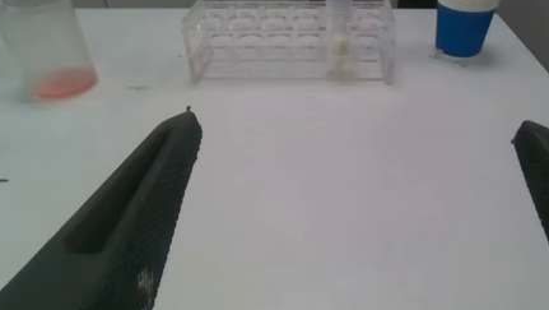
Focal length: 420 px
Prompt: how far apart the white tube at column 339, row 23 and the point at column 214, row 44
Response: 14.7 cm

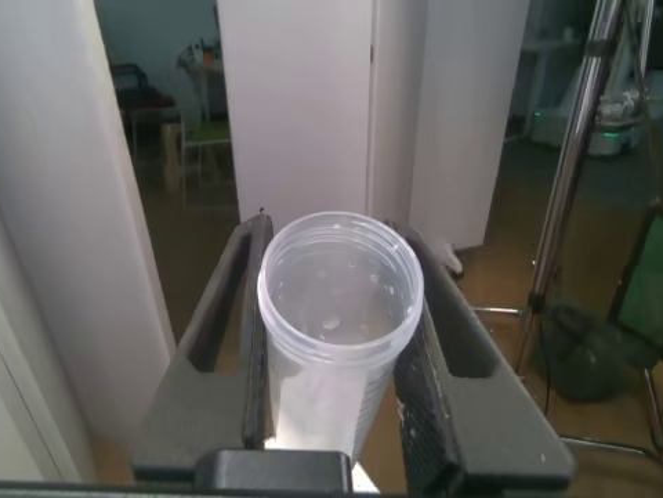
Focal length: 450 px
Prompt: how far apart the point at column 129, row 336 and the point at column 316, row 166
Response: 69.1 cm

